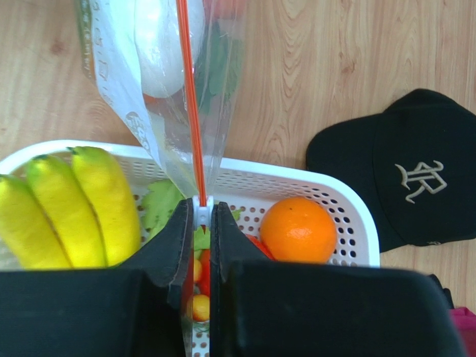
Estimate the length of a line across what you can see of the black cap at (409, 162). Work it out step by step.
Actual span ≈ 17.0 cm
Opposite edges: (386, 109), (443, 242)
Span in the image = √((443 − 386)² + (242 − 109)²) = 145 px
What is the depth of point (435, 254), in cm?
42.9
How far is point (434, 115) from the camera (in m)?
0.352
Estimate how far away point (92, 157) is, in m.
0.231
